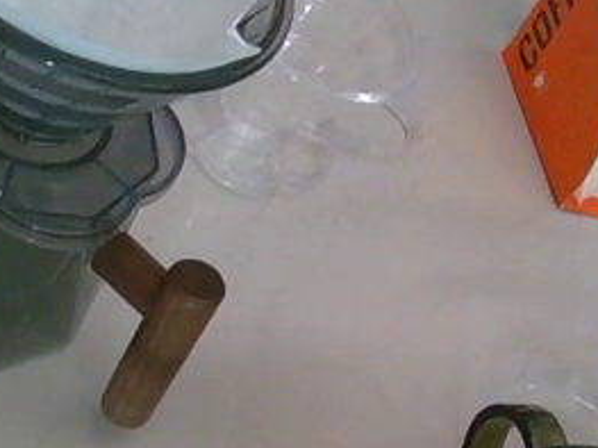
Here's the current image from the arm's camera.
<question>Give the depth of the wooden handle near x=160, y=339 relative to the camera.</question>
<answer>28.8 cm</answer>
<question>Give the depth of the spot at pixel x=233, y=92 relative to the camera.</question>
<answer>47.2 cm</answer>
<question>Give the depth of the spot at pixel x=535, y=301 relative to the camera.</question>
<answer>49.6 cm</answer>
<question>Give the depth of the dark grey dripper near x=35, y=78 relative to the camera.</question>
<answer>21.5 cm</answer>
